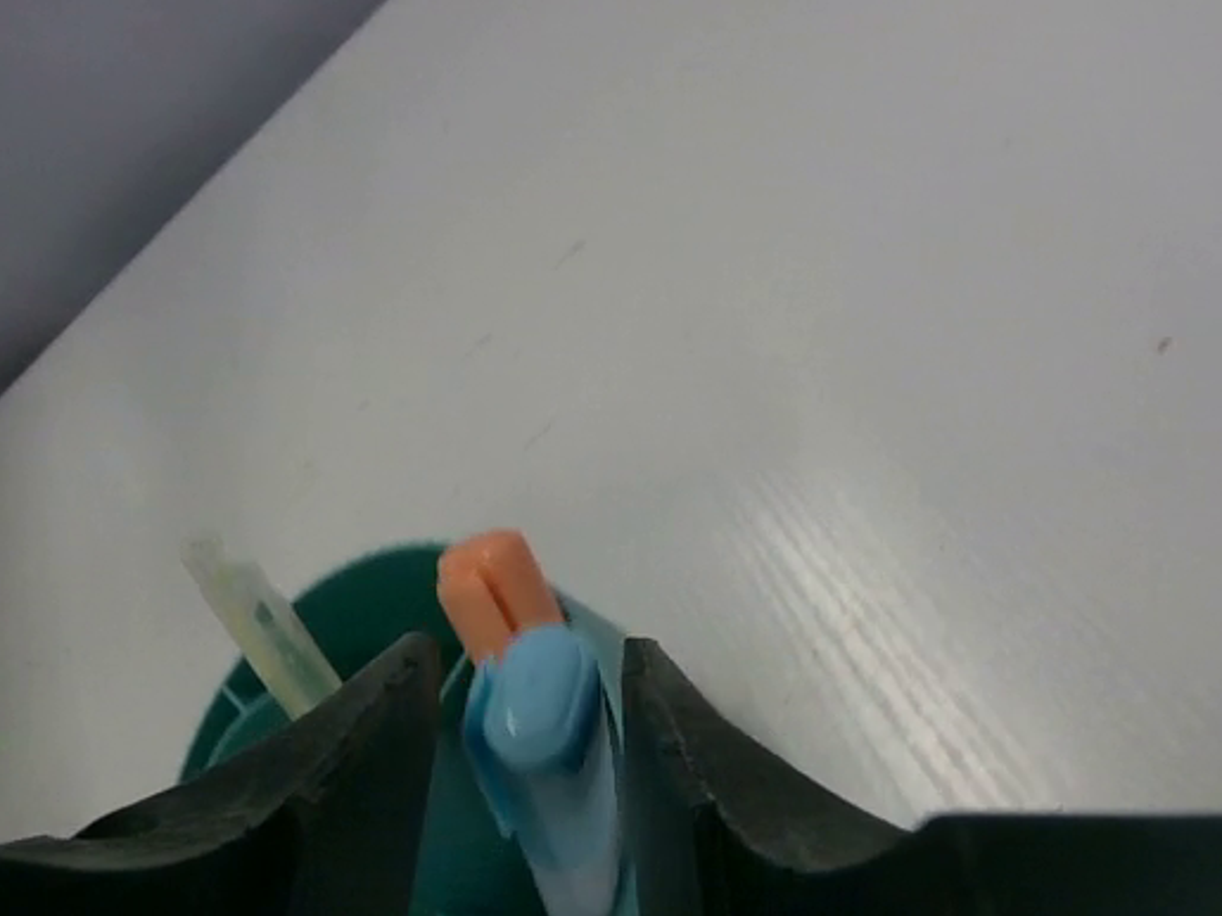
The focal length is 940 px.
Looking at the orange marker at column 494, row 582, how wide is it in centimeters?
2.3 centimeters
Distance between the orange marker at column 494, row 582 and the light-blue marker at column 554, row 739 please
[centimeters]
3.6 centimeters
